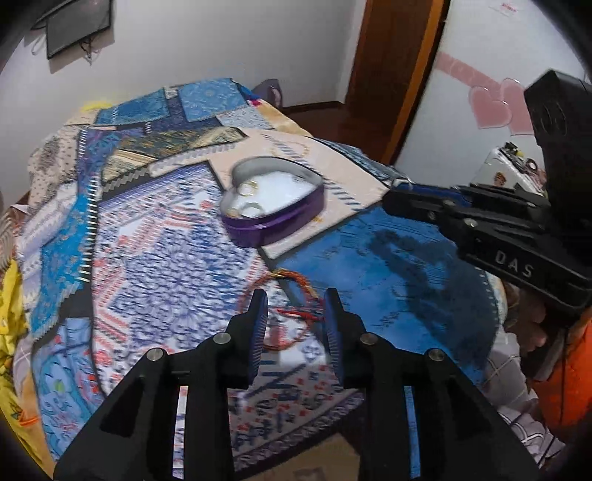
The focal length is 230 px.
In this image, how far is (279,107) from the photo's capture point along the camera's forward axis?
133.1cm

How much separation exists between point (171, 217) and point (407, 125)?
1216mm

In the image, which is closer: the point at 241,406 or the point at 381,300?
the point at 241,406

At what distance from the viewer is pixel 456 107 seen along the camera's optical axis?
2.412ft

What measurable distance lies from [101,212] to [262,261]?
8.99 inches

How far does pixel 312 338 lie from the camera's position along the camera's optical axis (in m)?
0.150

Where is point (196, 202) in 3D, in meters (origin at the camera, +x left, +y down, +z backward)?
(0.115, -0.042, -0.243)

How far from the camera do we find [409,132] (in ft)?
3.392

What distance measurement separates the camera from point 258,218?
17.7cm

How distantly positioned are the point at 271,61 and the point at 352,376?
1.810 metres

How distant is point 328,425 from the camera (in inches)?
4.15

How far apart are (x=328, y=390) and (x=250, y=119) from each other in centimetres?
64.9

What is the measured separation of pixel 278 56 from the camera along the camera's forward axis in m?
1.274

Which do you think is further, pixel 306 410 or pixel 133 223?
pixel 133 223

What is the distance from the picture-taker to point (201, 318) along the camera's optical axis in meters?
0.158

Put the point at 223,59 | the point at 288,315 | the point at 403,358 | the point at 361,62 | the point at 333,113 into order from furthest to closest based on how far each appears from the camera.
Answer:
the point at 333,113, the point at 361,62, the point at 223,59, the point at 288,315, the point at 403,358

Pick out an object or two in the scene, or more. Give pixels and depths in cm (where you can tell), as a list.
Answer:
- red bracelet (298, 278)
- rings (246, 189)
- heart tin (275, 221): 18.7 cm

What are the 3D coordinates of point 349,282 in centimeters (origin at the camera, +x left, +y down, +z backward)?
(-4.3, 3.5, -17.7)
